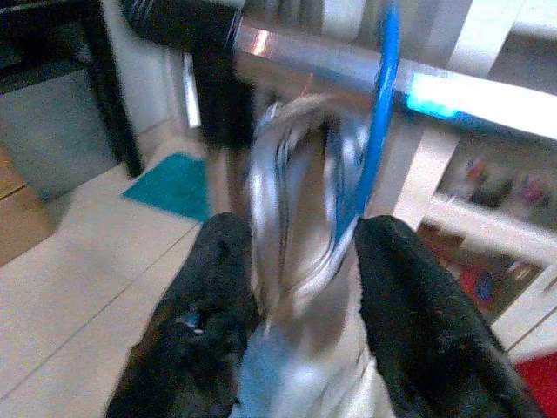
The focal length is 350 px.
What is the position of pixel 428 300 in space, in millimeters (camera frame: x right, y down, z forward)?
(27, 17, 64)

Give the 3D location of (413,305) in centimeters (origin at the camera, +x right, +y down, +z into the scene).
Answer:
(2.5, 1.9, 6.6)

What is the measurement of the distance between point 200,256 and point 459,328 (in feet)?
0.164

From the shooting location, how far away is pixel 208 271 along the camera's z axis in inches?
2.75

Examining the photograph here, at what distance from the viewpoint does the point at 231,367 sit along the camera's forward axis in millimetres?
64

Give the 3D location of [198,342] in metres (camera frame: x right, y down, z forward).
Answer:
(-0.014, 0.024, 0.060)

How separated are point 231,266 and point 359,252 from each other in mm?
37

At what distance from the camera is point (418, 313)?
0.210 feet

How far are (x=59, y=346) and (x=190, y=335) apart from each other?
0.998m

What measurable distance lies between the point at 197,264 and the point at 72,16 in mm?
1073

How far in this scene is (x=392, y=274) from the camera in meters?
0.074

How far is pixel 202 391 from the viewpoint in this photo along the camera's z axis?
0.059 m

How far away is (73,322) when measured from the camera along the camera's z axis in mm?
882

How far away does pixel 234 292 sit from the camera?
0.069 meters

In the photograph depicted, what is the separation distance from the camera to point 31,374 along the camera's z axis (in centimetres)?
81.7

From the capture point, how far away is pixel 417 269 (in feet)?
0.233
